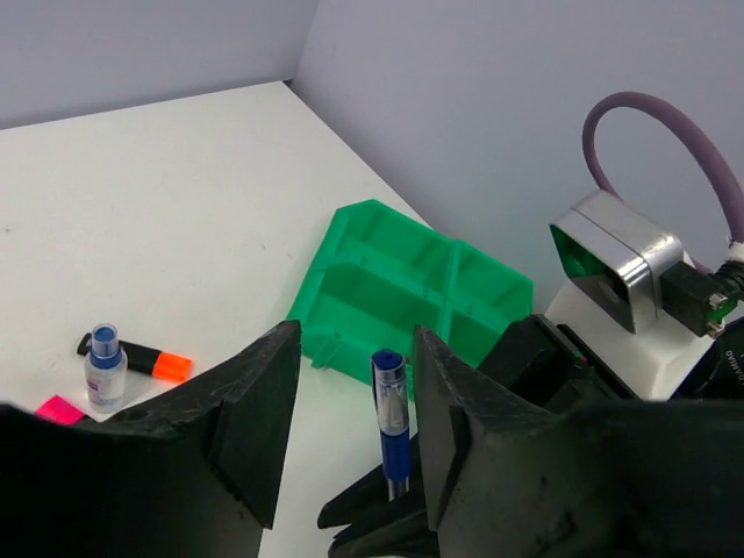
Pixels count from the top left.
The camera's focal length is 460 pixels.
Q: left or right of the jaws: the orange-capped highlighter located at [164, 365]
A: Left.
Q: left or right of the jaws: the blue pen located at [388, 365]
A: Right.
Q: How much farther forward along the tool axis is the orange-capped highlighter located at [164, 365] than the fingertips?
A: 14.3 cm.
